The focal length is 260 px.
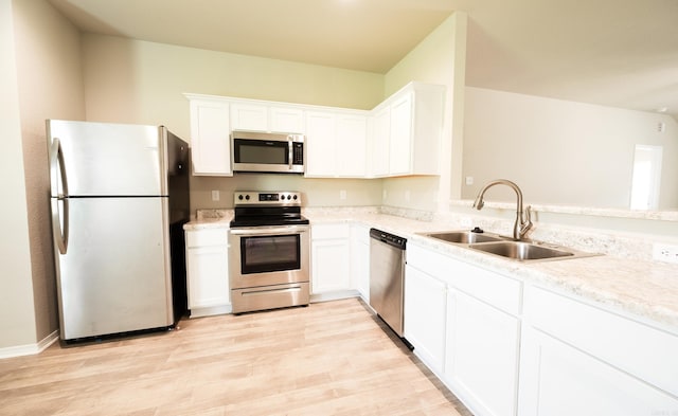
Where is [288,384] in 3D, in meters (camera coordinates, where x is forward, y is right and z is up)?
(1.71, -0.33, -1.15)

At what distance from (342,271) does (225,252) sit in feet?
4.10

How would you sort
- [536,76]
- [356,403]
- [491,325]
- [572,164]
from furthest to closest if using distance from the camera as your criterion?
1. [572,164]
2. [536,76]
3. [356,403]
4. [491,325]

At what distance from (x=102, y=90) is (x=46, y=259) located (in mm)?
1797

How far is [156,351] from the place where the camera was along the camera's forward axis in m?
2.05

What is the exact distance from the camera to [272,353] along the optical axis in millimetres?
2031

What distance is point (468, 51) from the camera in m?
3.05

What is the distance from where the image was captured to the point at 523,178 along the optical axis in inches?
172

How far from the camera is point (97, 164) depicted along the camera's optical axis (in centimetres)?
205

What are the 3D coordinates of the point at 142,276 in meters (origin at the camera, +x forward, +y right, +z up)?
(2.20, -1.65, -0.58)

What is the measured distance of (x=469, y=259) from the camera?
1413 mm

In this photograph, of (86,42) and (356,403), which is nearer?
(356,403)

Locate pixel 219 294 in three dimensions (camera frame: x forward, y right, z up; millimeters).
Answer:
(2584, -1171, -853)

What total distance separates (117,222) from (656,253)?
11.0 feet

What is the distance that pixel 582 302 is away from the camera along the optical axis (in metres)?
0.94

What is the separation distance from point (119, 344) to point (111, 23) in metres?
2.97

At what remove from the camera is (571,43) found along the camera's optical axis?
9.60ft

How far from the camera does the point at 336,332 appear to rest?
232 centimetres

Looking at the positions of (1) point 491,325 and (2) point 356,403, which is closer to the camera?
(1) point 491,325

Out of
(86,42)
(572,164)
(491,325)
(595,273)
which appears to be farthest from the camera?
(572,164)

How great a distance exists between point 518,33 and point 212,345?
4.11m

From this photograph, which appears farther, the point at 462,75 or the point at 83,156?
the point at 462,75

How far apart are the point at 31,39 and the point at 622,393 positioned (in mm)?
4000
